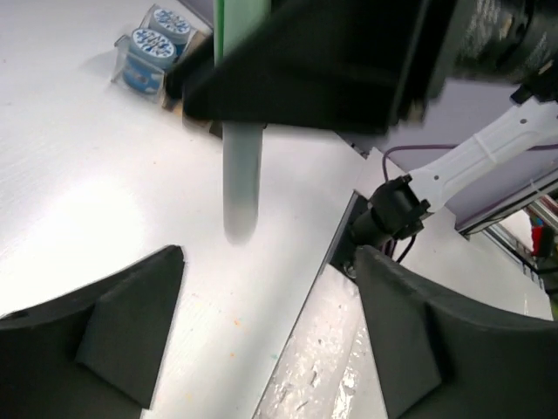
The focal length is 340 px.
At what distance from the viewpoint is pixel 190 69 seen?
0.142 m

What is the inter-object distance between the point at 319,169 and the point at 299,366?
0.369 meters

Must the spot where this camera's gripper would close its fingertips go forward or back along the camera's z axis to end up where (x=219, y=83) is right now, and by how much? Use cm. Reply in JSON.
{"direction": "back", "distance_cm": 3.3}

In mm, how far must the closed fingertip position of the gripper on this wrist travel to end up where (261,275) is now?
324

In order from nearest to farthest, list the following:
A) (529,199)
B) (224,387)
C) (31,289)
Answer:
(31,289) → (224,387) → (529,199)

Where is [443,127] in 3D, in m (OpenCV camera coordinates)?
(0.348, -0.186, 0.730)

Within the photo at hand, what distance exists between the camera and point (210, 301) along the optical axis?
0.409 metres

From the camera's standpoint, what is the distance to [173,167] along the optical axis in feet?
1.594

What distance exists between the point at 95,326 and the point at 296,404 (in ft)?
1.242

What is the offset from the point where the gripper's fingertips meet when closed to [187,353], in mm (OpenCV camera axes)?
(-95, 133, 215)

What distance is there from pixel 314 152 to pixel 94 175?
1.339ft

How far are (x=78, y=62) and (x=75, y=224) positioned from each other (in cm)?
27.4

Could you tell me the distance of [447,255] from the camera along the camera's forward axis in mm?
733

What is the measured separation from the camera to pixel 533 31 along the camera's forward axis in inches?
6.12

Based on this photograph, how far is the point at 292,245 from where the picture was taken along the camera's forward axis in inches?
20.64

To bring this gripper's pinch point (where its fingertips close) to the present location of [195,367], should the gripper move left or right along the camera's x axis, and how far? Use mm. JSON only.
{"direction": "left", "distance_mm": 86}

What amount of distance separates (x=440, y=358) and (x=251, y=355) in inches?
14.50

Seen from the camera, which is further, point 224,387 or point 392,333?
point 224,387

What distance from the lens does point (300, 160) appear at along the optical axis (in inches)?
25.55

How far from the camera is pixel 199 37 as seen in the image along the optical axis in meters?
0.588

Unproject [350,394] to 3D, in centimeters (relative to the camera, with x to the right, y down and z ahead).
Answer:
(8.8, 23.3, 43.8)

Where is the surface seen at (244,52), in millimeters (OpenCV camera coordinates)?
(-13, -54, 115)

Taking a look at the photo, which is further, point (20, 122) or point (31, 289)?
point (20, 122)

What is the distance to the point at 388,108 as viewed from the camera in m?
0.134

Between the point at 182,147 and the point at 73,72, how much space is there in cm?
18.3

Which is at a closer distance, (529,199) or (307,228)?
(307,228)

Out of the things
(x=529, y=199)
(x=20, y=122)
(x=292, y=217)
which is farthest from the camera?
(x=529, y=199)
